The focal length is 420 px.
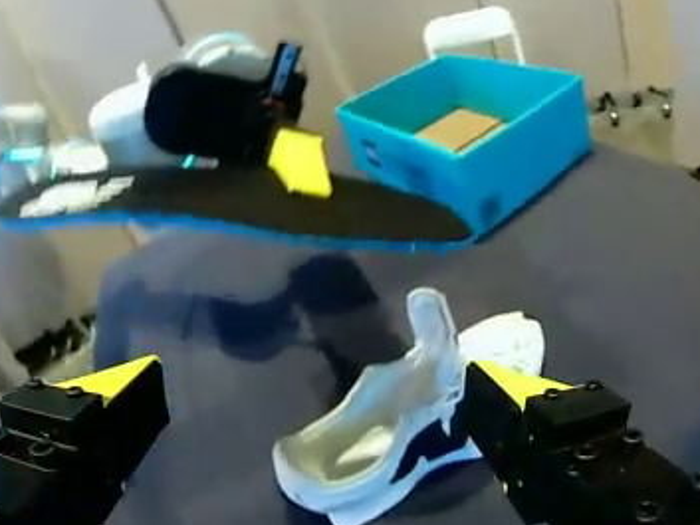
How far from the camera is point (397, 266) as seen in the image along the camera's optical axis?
23.72 inches

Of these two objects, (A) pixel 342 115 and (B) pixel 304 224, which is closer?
(B) pixel 304 224

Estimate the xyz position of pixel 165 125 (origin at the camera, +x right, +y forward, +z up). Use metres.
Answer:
(-0.127, 0.257, 0.093)

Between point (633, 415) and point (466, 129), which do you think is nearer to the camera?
point (633, 415)

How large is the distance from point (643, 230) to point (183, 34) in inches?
64.12

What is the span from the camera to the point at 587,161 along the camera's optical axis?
616 mm

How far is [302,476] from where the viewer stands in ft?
0.98

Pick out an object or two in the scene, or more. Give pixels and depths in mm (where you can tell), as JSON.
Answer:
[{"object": "insole", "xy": [231, 205], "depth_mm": 172}, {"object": "shoe", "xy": [377, 442]}]

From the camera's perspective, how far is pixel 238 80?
0.853 feet

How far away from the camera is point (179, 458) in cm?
46.0

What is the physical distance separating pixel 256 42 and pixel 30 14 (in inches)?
42.25

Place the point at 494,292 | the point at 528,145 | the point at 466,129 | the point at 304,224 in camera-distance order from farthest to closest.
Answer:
1. the point at 466,129
2. the point at 528,145
3. the point at 494,292
4. the point at 304,224

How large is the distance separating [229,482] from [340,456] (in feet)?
0.50

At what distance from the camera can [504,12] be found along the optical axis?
5.133 feet

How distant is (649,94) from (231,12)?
7.684 feet

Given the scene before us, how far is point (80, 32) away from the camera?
4.168 feet

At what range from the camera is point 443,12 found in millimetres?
1749

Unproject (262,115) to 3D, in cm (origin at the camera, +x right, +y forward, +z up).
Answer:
(-5.7, 25.6, 9.5)
